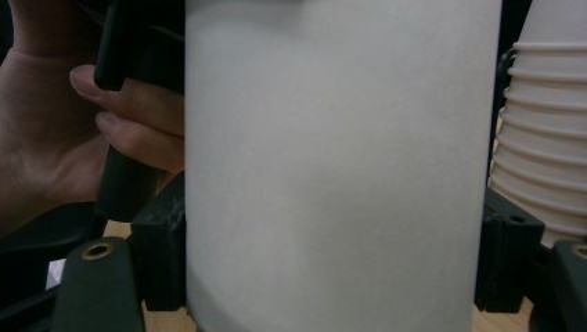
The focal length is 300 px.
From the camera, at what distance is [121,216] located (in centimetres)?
12.7

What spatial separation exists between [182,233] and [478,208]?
0.215 feet

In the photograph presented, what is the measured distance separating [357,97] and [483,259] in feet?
0.167

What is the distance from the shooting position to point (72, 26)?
111 mm

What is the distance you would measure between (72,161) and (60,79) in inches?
1.53

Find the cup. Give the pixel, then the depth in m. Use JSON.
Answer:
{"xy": [546, 137], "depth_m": 0.174}

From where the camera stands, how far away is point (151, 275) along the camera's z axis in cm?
6.7

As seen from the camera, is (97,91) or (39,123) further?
(39,123)

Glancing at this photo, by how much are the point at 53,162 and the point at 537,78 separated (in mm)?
257

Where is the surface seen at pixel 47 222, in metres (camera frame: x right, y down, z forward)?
(-0.245, 0.056, 0.298)

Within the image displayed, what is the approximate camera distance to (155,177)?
0.414ft

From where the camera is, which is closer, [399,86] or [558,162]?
[399,86]

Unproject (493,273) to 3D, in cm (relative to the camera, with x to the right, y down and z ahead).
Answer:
(4.6, 2.4, 6.8)

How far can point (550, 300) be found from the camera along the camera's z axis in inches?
2.42

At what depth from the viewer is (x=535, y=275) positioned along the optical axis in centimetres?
6.5

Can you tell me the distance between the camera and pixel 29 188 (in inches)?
5.62

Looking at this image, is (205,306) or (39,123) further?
(39,123)

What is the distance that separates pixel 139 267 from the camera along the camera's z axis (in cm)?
6.6
